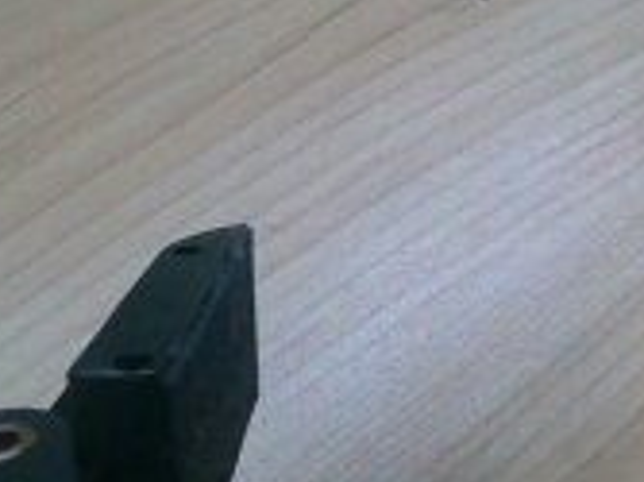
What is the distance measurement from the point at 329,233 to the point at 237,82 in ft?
0.155

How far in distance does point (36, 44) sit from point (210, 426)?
5.82 inches

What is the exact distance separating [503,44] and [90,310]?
0.370 feet

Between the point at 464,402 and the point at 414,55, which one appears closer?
the point at 464,402

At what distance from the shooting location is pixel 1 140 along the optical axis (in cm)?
18.8

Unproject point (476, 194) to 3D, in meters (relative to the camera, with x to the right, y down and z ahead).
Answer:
(0.033, -0.010, 0.175)

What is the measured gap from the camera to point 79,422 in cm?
7.3

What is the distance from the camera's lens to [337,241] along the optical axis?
0.170 meters

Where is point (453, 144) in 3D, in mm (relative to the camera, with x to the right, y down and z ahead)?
(29, -21, 183)

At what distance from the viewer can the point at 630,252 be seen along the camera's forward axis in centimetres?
16.6

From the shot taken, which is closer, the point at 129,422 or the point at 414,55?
the point at 129,422

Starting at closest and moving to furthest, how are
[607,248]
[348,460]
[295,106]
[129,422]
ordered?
[129,422]
[348,460]
[607,248]
[295,106]

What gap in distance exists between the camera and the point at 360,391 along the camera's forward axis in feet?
0.498

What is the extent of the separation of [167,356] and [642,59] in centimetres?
16.0

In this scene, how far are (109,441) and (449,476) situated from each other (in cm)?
8.4

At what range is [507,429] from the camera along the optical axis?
0.147 m

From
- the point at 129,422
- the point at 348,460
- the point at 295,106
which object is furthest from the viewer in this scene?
the point at 295,106

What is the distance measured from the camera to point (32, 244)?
172 millimetres

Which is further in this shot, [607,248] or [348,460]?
[607,248]

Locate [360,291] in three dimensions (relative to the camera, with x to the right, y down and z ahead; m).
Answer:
(0.008, 0.010, 0.163)

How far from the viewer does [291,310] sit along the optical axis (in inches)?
6.37

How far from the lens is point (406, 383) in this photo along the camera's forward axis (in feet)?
0.500

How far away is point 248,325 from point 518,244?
0.082 metres
